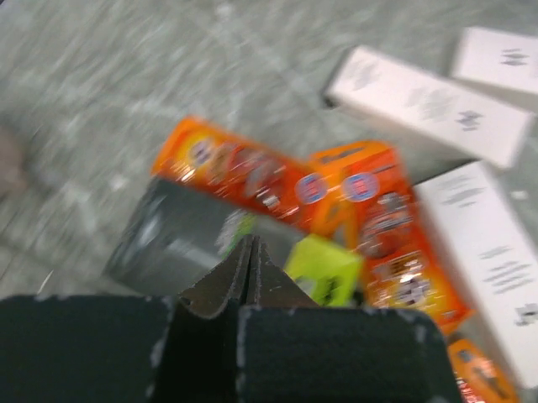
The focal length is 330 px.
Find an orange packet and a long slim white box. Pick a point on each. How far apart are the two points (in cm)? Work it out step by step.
Orange packet: at (402, 273), depth: about 26.9 cm
Long slim white box: at (496, 62), depth: about 29.1 cm
Offset across the image: about 20.6 cm
Depth offset = 29.1 - 26.9 = 2.2 cm
Total distance = sqrt(offset across the image^2 + depth offset^2) = sqrt(20.6^2 + 2.2^2) = 20.7 cm
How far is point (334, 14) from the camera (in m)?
0.362
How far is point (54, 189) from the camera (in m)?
0.347
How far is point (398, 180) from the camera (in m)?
0.285
